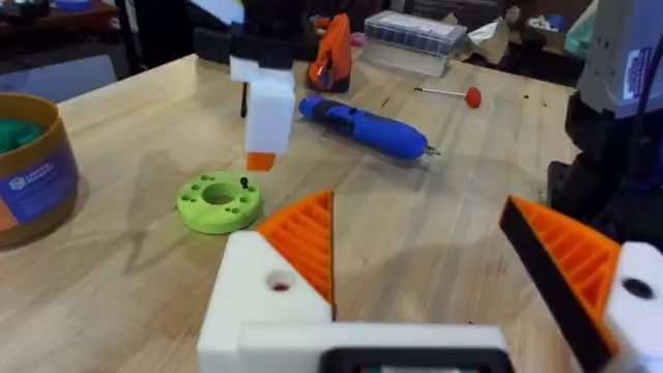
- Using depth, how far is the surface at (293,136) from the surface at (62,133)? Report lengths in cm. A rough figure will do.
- 29cm
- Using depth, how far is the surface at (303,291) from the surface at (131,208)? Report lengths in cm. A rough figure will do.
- 34cm
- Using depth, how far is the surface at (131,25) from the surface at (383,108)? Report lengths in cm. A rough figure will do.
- 233cm
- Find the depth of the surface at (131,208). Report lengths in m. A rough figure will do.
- 0.41m
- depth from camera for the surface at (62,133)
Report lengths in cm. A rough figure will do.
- 35cm
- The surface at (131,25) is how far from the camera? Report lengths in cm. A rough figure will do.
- 236cm
